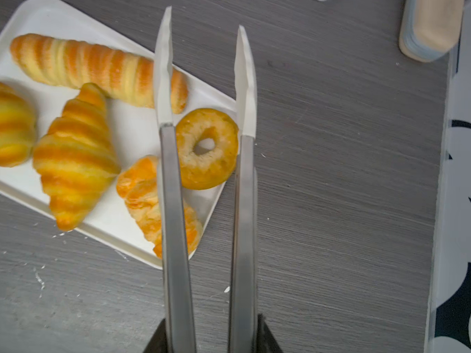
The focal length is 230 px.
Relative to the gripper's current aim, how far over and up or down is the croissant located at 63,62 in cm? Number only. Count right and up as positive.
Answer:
[-16.6, 9.7]
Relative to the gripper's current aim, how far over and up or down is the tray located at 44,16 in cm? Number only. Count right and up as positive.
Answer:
[-20.6, 14.7]
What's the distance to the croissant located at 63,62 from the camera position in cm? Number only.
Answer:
26.2
